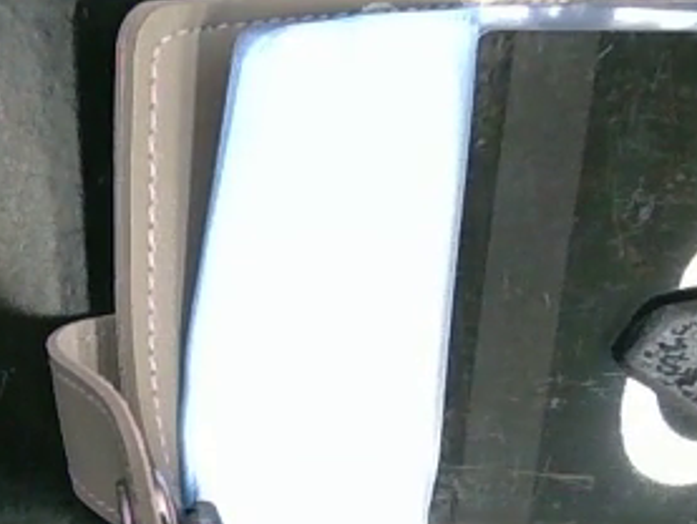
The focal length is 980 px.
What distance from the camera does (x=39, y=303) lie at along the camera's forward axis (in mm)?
127

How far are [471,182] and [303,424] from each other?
0.044 metres

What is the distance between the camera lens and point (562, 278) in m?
0.166

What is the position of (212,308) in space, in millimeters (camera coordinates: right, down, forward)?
(-19, 6, 136)

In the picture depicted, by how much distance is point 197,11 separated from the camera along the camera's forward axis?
0.413 feet

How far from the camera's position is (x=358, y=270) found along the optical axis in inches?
5.84

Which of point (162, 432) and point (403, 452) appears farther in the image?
point (403, 452)

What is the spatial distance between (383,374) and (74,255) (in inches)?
2.11

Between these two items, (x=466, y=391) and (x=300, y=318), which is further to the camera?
(x=466, y=391)

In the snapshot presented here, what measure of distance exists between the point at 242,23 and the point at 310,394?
0.179 feet

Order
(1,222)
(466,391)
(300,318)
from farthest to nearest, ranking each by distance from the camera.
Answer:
(466,391)
(300,318)
(1,222)

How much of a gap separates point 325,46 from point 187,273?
1.35 inches

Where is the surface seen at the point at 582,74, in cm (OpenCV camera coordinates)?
(3.4, -2.7, 15.8)

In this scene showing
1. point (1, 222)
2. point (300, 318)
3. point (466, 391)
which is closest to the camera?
point (1, 222)

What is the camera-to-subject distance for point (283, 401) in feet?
0.483

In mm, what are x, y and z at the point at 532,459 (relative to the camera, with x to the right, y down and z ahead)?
(31, 35, 175)

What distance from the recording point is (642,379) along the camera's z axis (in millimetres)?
169

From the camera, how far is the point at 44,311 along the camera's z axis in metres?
0.128

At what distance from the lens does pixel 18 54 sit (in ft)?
0.386

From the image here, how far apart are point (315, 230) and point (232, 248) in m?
0.013

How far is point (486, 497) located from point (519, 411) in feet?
0.054

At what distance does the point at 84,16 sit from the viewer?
121 mm

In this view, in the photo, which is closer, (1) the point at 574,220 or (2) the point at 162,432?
(2) the point at 162,432
